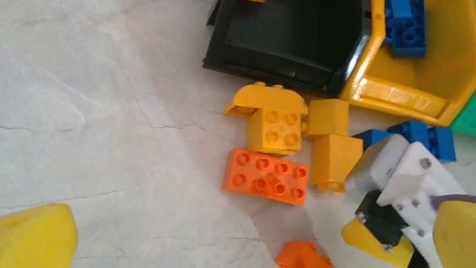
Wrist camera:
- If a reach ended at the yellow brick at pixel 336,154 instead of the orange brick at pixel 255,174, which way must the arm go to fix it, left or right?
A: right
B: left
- B
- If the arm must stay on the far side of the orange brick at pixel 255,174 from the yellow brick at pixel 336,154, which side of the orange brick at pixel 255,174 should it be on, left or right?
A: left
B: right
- A
